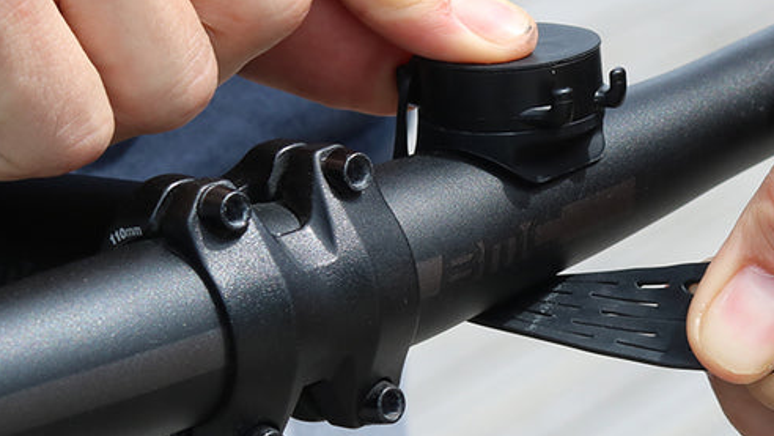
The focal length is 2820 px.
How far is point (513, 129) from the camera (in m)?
0.49
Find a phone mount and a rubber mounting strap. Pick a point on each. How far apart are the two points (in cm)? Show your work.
Phone mount: at (515, 107), depth ≈ 49.5 cm
Rubber mounting strap: at (609, 312), depth ≈ 51.2 cm
Offset in the image plane ≈ 4.0 cm
Depth offset = 51.2 − 49.5 = 1.7 cm
Straight-line distance = √(offset in the image plane² + depth offset²) = √(4.0² + 1.7²) = 4.3 cm
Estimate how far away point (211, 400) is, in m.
0.45
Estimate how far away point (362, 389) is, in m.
0.47
